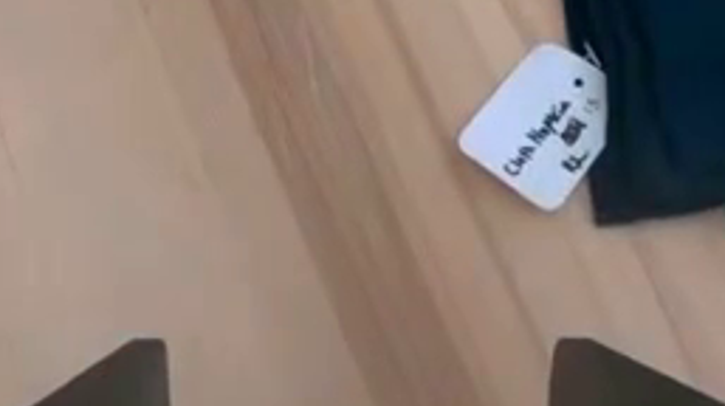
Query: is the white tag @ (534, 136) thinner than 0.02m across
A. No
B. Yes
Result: A. No
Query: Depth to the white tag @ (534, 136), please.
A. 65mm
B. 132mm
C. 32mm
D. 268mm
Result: D. 268mm
